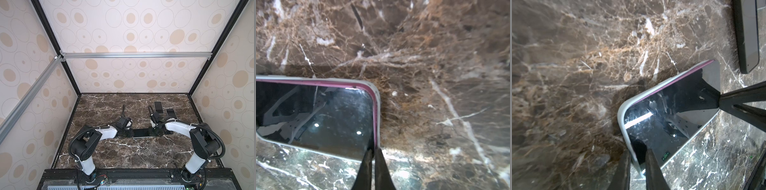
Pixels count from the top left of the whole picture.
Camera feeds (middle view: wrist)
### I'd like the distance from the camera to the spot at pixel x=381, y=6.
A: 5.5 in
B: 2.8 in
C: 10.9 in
B

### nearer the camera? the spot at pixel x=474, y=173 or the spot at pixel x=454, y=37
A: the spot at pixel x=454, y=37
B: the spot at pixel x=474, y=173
A

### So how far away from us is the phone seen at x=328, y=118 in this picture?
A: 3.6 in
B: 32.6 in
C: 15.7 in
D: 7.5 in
A

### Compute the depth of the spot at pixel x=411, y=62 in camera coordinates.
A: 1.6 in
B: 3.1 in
B

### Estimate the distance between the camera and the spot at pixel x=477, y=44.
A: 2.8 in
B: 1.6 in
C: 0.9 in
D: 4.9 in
A

